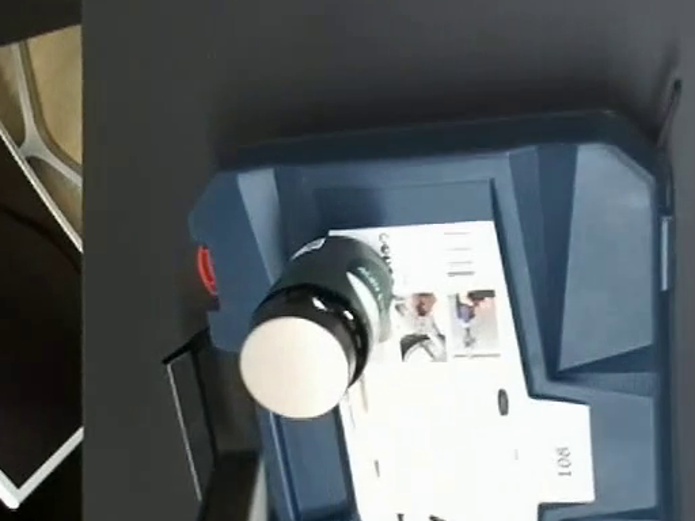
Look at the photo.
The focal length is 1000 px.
Operator: What would you say the width of the bottle at [319, 320] is?
Robot: approximately 2.4 inches
Operator: Along the viewing direction, how far away is the bottle at [319, 320]?
Robot: approximately 18.6 inches
